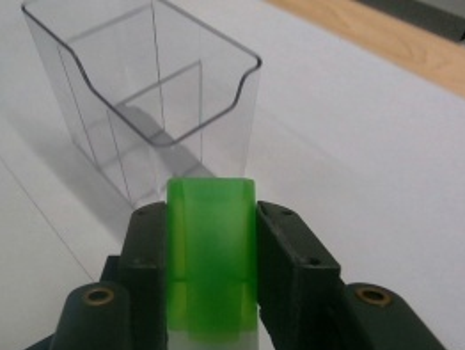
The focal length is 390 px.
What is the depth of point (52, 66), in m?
0.22
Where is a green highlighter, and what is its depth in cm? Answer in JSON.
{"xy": [212, 336], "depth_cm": 7.9}
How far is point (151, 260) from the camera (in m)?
0.07
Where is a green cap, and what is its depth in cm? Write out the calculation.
Pixel: (210, 203)
Opposite edges: (212, 178), (212, 340)
Size in pixels = 340 − 178 = 162 px
True size ≈ 3.6 cm
Distance from the camera = focal length × true size / size in pixels = 390 × 3.6 / 162 = 8.7 cm
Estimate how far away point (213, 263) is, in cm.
8.4
